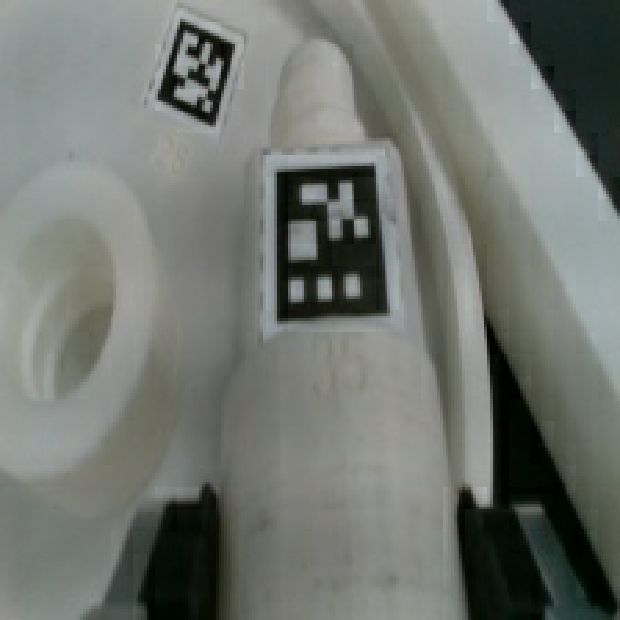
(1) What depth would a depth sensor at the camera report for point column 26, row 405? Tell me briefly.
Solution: Roughly 0.092 metres from the viewpoint.
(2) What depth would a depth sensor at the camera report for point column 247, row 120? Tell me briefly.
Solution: It's roughly 0.143 metres from the lens.
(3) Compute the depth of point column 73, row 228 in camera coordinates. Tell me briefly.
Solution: 0.103 metres or so.
